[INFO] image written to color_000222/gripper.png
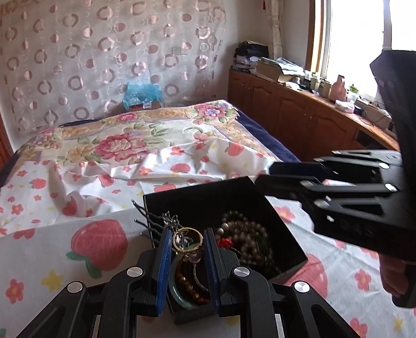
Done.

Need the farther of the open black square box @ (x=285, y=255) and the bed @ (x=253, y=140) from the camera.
bed
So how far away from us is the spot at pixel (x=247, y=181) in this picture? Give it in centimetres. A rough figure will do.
24
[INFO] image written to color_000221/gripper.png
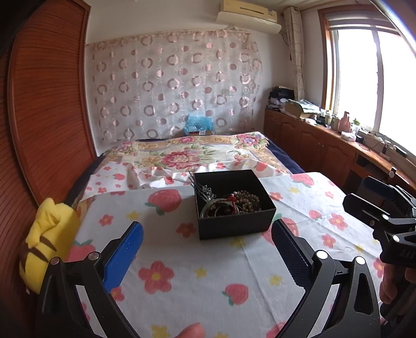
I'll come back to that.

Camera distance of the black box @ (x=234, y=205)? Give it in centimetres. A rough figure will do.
28
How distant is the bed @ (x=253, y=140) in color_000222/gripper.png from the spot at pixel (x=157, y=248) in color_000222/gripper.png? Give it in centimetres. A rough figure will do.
104
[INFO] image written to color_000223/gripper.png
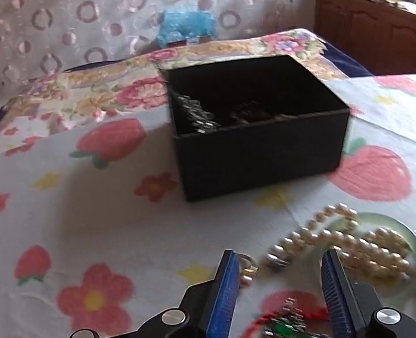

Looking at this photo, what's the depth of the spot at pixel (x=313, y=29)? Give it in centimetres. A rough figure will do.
214
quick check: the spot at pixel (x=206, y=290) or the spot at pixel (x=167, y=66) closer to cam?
spot at pixel (x=206, y=290)
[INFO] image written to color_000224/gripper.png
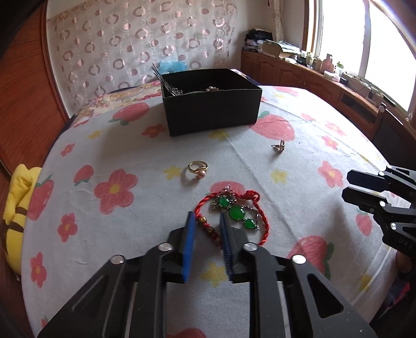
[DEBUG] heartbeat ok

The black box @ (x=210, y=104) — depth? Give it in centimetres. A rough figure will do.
18
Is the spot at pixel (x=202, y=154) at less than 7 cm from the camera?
no
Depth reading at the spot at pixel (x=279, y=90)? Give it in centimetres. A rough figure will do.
34
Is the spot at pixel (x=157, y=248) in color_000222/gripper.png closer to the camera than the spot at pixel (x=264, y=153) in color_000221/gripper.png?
yes
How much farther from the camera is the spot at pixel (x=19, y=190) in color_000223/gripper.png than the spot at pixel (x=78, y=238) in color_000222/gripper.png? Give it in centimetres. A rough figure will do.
7
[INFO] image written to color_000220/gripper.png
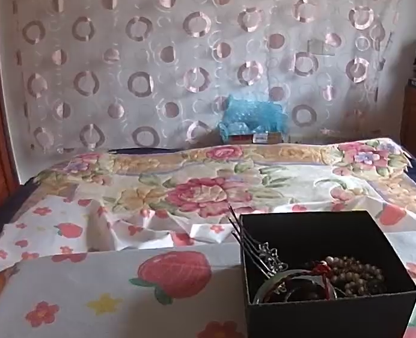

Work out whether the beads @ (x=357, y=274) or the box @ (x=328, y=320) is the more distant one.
beads
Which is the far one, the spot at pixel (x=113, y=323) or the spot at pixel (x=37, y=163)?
spot at pixel (x=37, y=163)
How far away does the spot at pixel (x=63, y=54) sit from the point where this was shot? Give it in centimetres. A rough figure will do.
201
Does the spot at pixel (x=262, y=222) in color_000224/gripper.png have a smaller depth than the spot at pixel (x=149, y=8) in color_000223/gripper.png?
yes
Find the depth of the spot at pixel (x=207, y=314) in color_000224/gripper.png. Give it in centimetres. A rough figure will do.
8
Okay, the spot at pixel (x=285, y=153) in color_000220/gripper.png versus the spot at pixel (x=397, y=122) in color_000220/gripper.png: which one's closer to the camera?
spot at pixel (x=285, y=153) in color_000220/gripper.png
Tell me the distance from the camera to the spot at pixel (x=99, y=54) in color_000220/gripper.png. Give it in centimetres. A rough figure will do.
203
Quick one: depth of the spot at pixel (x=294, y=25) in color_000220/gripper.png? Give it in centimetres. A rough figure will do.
200
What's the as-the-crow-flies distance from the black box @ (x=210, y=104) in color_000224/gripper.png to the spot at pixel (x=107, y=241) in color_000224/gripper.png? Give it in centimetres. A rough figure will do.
19
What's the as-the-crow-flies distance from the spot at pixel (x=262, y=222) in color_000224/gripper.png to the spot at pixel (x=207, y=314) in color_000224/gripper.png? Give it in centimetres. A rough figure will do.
9
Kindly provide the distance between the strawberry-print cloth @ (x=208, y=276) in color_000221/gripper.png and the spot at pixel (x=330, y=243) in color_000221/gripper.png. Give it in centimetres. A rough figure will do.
24
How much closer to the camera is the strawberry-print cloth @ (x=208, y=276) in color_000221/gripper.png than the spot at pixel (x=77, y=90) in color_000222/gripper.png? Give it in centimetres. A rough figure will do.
126
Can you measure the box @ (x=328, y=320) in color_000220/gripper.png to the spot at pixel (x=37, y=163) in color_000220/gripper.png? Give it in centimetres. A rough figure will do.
233
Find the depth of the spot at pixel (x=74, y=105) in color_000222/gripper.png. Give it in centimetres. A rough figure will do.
153
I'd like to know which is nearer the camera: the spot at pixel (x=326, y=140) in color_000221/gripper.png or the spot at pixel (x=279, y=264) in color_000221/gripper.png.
spot at pixel (x=279, y=264) in color_000221/gripper.png
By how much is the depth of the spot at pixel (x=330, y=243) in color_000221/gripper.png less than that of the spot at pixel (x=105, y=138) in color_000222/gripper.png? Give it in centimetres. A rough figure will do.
77
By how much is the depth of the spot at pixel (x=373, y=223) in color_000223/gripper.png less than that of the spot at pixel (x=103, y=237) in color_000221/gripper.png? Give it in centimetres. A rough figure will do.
6
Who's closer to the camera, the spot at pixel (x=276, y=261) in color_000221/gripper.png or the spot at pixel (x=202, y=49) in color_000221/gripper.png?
spot at pixel (x=276, y=261) in color_000221/gripper.png
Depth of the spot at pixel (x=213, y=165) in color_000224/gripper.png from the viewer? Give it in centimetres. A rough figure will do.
17
